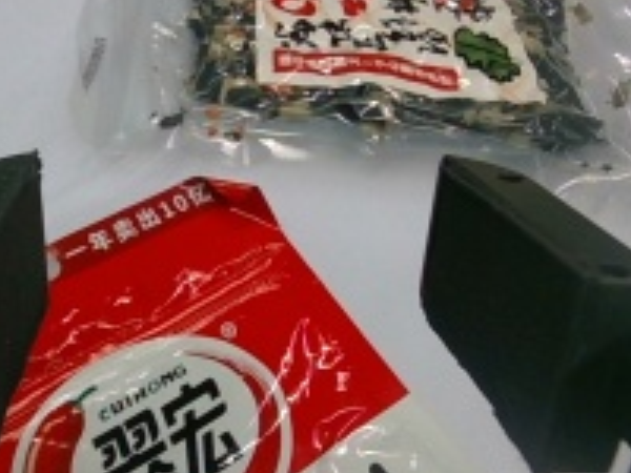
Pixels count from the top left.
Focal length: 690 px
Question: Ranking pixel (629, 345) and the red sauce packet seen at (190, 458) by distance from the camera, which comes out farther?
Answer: the red sauce packet seen at (190, 458)

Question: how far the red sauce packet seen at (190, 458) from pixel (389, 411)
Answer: ~6.5 cm

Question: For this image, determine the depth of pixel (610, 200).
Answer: ~29.7 cm

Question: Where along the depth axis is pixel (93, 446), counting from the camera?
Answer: ~18.8 cm

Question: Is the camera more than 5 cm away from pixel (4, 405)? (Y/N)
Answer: Y

